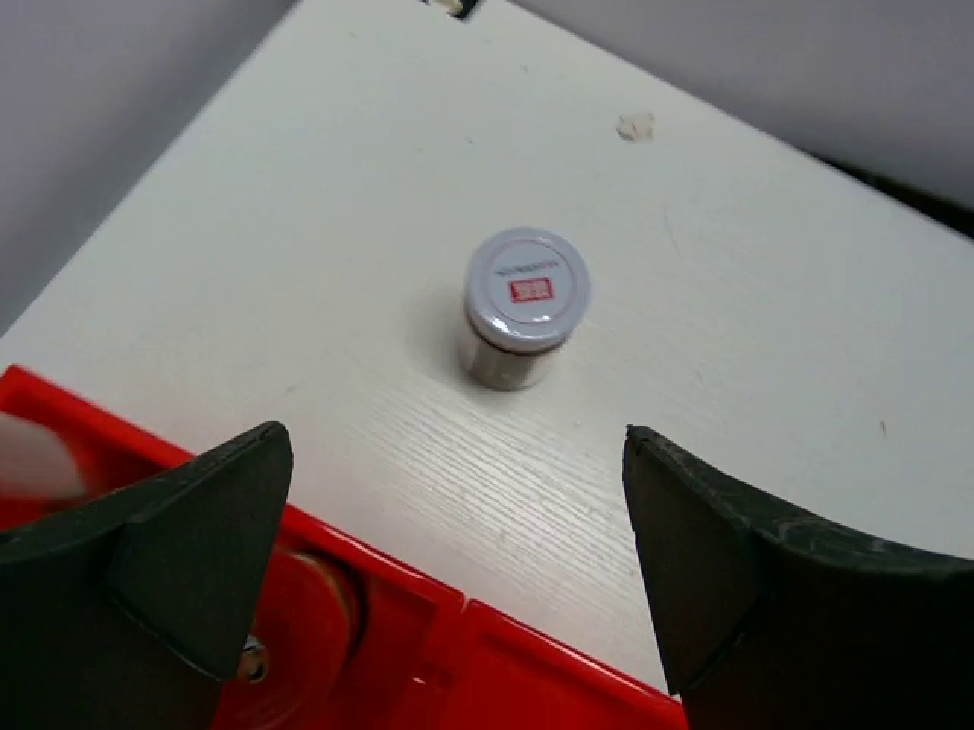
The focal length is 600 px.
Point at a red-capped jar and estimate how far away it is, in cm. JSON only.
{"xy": [297, 610], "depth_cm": 20.3}
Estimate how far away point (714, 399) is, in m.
0.38
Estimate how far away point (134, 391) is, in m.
0.36
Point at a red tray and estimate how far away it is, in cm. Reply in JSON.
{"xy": [518, 669], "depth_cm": 32.5}
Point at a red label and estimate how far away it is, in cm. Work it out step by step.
Position in the image: (525, 297)
Edge pixels: (510, 292), (552, 287)
Span in pixels = √((552 − 510)² + (292 − 287)²) = 42 px
Actual span ≈ 2.1 cm
Distance from the camera = focal length × actual span ÷ span in pixels = 600 × 2.1 ÷ 42 = 30.0 cm
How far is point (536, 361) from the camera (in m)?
0.31
